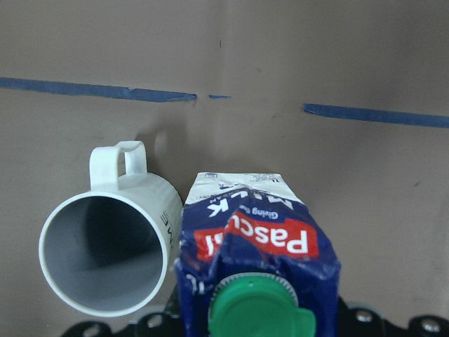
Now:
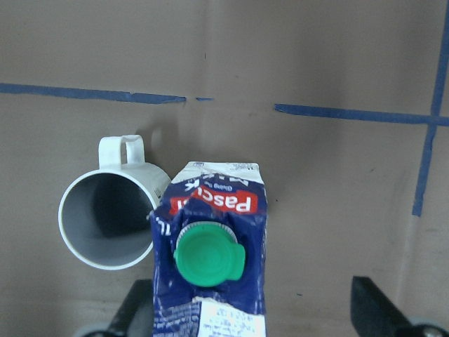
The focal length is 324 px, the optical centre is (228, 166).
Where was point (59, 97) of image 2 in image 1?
[43, 93]
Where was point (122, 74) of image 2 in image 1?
[119, 65]
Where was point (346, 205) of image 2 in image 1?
[384, 224]
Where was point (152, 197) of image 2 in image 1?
[157, 225]
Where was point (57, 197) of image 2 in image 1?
[41, 213]
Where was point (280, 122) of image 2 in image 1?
[310, 126]
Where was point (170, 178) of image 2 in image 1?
[177, 193]
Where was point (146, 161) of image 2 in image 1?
[148, 171]
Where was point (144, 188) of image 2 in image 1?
[147, 215]
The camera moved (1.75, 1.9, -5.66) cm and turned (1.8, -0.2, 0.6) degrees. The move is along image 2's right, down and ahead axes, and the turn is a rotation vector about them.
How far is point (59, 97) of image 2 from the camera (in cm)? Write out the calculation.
In image 1: (43, 93)
Lens distortion: small
Corrected for the turn = (43, 93) rotated by (-1.8, 0.2, -0.6) degrees = (45, 106)
Shift in x = 45 - 59 = -14 px
Pixels from centre = 45 - 228 = -183 px
Depth = (focal length · move right - pixels from centre · move ahead) / shift = (324 · 1.75 - (-183) · (-5.66)) / (-14) = (567 - 1035.78) / (-14) = -468.78 / (-14) = 33.5 cm
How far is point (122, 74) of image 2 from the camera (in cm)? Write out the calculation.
In image 1: (119, 65)
Lens distortion: small
Corrected for the turn = (119, 65) rotated by (-1.8, 0.2, -0.6) degrees = (120, 77)
Shift in y = 77 - 74 = 3 px, too small to triangulate
Depth by eye ≈ 33.2 cm
